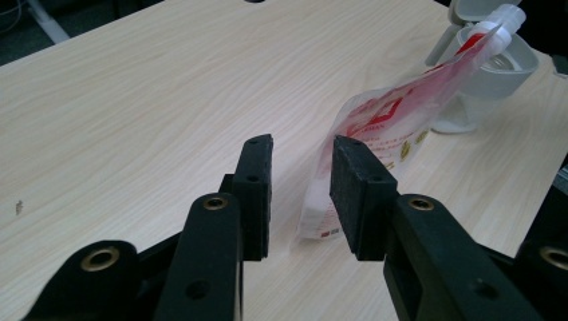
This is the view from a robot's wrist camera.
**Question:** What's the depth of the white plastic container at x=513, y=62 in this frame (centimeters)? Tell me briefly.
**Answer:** Roughly 30.7 cm.

